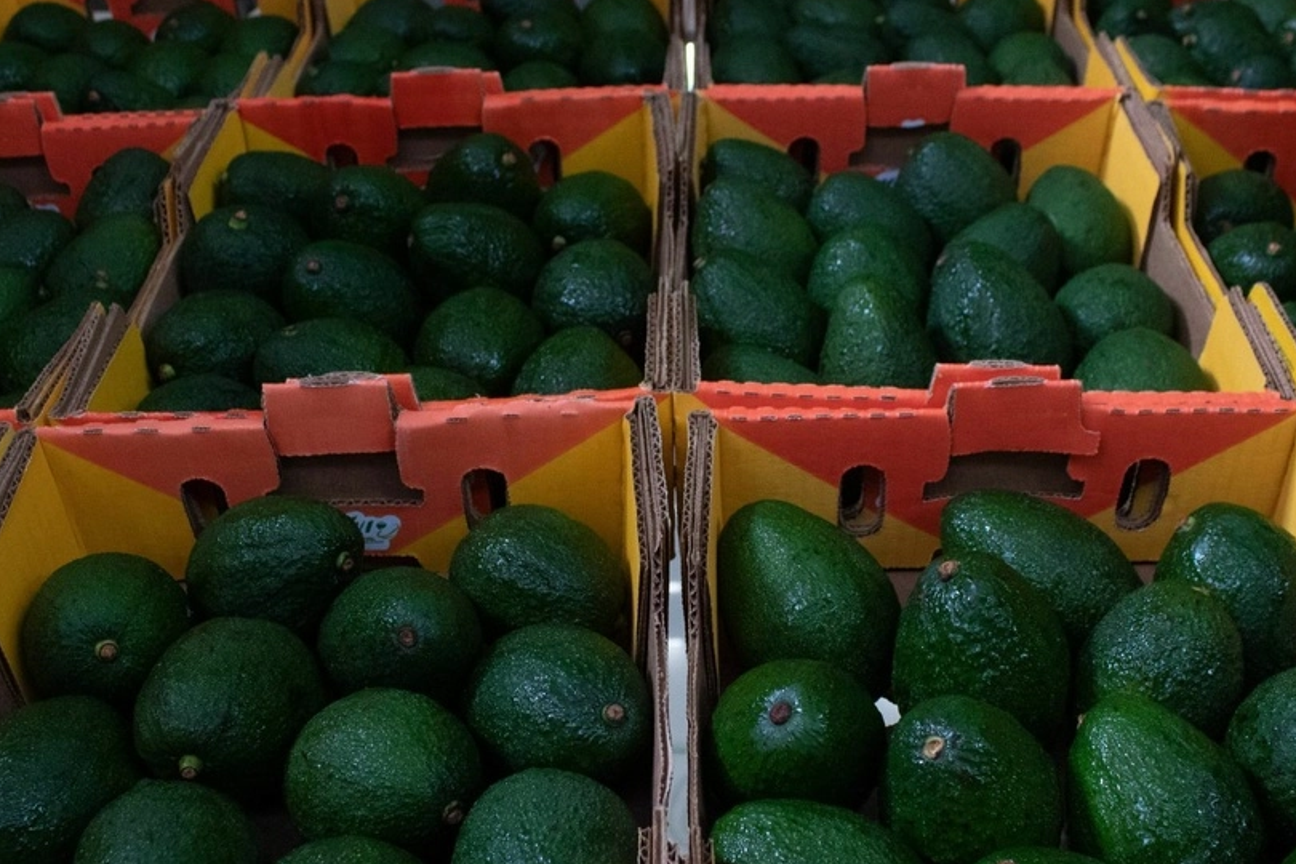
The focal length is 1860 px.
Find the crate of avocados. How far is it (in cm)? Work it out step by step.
Location: (407, 248)
Opposite edges: (90, 349), (669, 205)
Span in pixels = sqrt((669 - 90)**2 + (349 - 205)**2) = 597 px
Physical span ~ 33.7 cm
Depth = focal length * physical span / span in pixels = 1860 * 33.7 / 597 = 105.0 cm
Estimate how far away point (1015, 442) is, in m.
0.892
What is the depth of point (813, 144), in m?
1.210
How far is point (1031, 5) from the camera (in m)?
1.366
